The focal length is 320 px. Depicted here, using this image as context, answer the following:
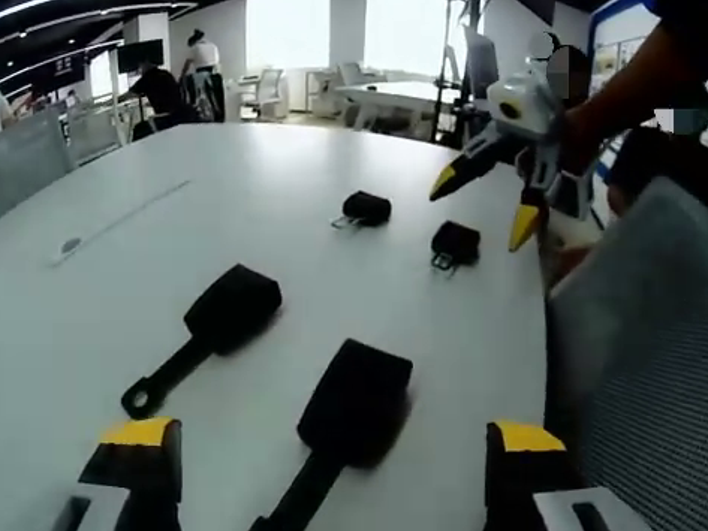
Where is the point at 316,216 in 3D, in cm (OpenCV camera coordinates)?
(-4.8, -6.3, 40.1)

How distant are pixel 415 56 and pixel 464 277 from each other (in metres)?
4.021

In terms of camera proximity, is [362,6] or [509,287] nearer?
[509,287]

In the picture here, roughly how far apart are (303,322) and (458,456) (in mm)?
161

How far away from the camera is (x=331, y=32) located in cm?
342.1

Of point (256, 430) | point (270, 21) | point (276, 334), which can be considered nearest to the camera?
point (256, 430)

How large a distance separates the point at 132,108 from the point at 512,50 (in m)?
4.510

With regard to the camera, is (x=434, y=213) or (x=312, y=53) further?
(x=312, y=53)

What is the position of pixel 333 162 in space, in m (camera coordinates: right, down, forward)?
(-0.037, -0.194, 0.573)

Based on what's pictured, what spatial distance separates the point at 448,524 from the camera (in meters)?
0.133

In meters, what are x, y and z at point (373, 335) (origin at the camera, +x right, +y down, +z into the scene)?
(0.016, 0.056, 0.249)

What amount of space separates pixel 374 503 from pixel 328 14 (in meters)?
4.742

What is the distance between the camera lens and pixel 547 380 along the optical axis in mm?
215

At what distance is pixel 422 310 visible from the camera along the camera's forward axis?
0.274 meters

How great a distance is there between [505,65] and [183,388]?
415.8 centimetres

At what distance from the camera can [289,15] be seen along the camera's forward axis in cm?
342.3

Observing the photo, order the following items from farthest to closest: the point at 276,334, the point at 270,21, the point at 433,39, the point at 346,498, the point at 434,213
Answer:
the point at 270,21 → the point at 433,39 → the point at 434,213 → the point at 276,334 → the point at 346,498

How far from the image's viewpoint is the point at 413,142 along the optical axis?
0.716 metres

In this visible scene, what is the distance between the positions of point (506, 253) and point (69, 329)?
1.635 feet

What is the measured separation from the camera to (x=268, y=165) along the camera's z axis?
1.818 feet

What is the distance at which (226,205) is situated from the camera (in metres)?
0.422

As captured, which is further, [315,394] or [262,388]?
[262,388]

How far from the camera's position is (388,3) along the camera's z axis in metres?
3.015
